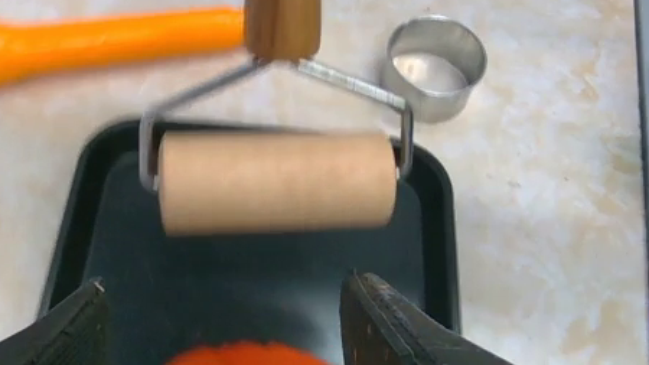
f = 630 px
how far do I still have to push forward to be even with the black tray at (199, 292)
Use inches. Round it. Digits only. Answer: 5
Is it a move to the right to line the TCP up with the black tray at (199, 292)? True or false? Answer: False.
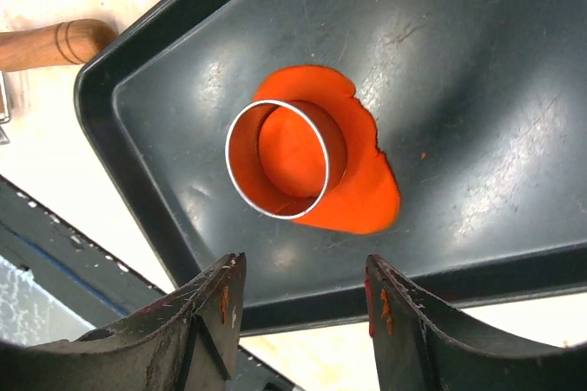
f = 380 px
how far do I still have to push forward to be even with the wooden rolling pin at (65, 43)
Use inches. Round it. Digits only. Answer: 7
Is it a move to the right to line the TCP up with the black tray at (520, 88)? True or false? Answer: True.
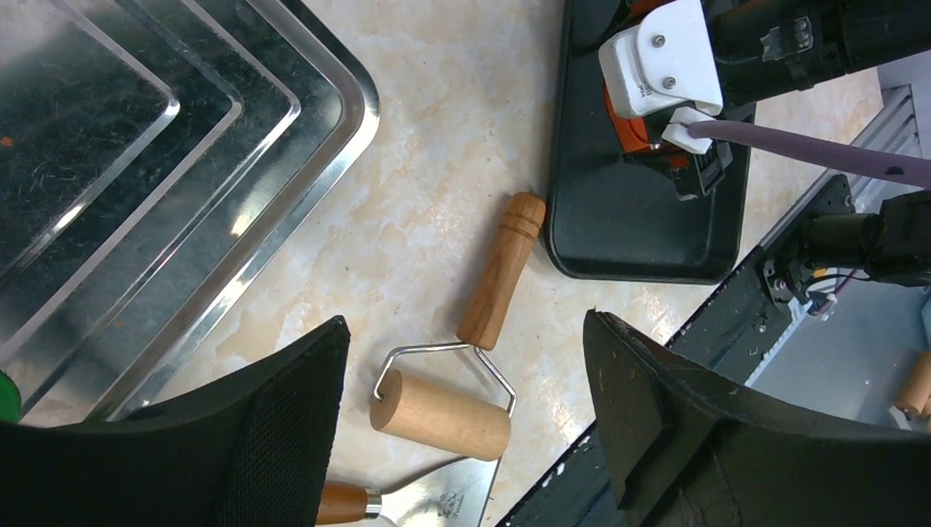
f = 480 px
how far do I still have to push forward to be even with the silver tray at (189, 107)
Use inches. Round it. Digits only. Answer: 6
Is it a move to the right to line the TCP up with the silver tray at (189, 107)? True or false? Answer: False.
